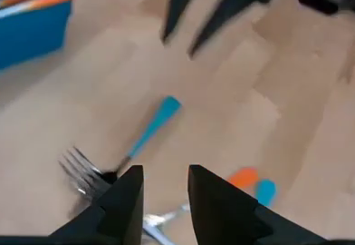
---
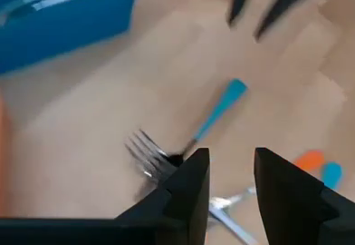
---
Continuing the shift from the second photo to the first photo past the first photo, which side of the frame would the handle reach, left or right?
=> left
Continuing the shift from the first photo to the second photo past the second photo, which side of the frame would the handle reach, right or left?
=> right
